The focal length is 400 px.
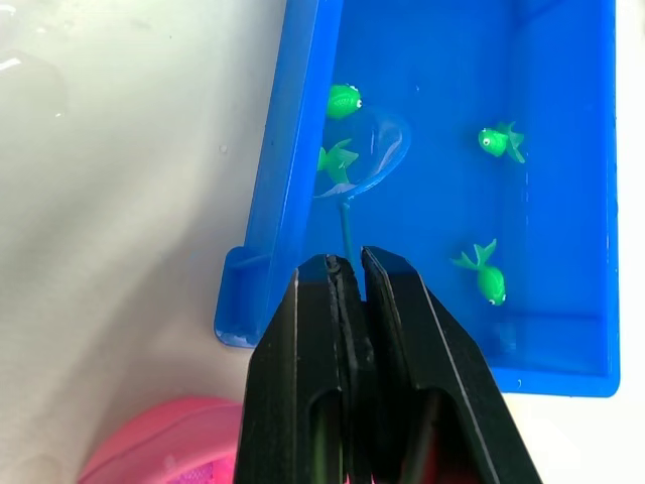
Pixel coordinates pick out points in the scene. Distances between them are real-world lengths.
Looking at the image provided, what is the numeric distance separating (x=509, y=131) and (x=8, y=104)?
0.268 meters

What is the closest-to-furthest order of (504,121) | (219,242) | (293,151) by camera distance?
(293,151) < (219,242) < (504,121)

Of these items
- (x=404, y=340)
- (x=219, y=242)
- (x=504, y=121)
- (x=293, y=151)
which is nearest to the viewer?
(x=404, y=340)

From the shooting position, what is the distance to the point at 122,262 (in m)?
0.170

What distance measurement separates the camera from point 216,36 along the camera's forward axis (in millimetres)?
199

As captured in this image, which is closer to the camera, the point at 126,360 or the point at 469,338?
the point at 469,338

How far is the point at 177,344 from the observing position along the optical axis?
0.173 meters

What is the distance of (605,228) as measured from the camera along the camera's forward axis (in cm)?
20.2

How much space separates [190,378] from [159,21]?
17.0 centimetres

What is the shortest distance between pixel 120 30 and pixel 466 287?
0.223 meters

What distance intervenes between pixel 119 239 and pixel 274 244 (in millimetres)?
86

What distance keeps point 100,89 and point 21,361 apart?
0.118 metres

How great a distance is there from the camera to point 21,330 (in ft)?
0.497

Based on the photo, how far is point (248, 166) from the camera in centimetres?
19.7

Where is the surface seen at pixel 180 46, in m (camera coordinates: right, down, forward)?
(-0.070, -0.095, 0.192)

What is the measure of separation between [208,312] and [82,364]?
5.3 cm

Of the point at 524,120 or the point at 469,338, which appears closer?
the point at 469,338

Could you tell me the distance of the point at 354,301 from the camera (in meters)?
0.072

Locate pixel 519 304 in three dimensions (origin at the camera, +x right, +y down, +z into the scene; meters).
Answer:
(0.117, 0.038, 0.234)

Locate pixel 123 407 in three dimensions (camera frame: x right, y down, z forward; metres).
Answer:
(-0.083, 0.070, 0.162)

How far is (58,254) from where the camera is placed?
0.160m

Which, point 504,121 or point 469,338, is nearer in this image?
point 469,338

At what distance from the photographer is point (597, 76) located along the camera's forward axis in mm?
219
